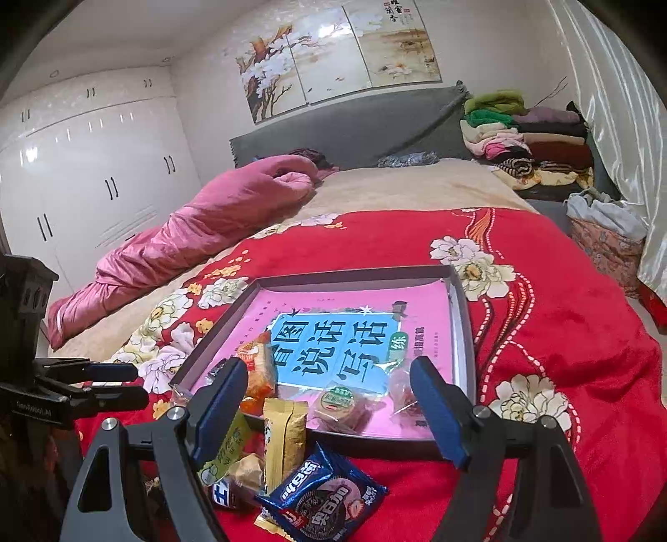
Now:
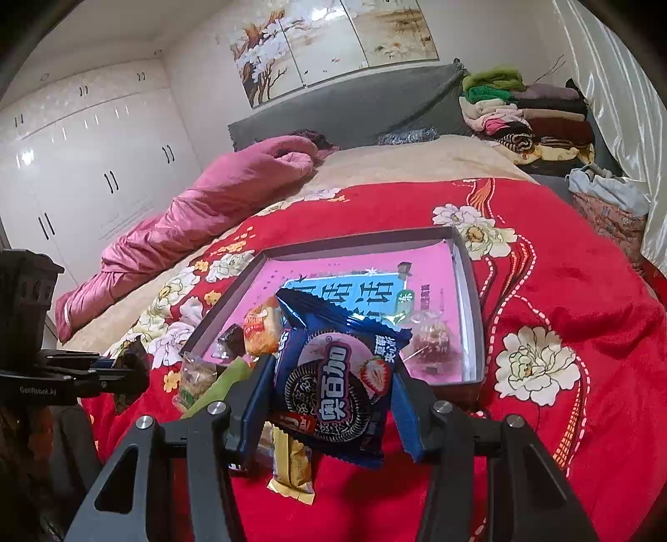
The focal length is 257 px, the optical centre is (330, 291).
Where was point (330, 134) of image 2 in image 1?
[330, 154]
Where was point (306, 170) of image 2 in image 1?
[304, 191]
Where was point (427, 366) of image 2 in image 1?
[417, 419]
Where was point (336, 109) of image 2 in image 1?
[337, 129]
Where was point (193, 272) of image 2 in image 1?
[186, 295]
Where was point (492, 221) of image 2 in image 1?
[491, 257]
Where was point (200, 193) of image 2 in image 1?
[197, 210]
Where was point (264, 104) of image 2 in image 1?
[267, 120]
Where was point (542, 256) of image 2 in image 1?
[540, 297]
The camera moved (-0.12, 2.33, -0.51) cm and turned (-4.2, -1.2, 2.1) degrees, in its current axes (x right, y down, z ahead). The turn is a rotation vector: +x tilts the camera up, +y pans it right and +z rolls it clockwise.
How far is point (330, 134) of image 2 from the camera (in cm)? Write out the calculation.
Same point in image 1: (330, 154)
Lens distortion: too large to triangulate
Depth ≈ 180.7 cm
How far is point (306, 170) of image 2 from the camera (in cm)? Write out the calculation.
Same point in image 1: (304, 191)
Lens distortion: too large to triangulate
Depth ≈ 107.3 cm
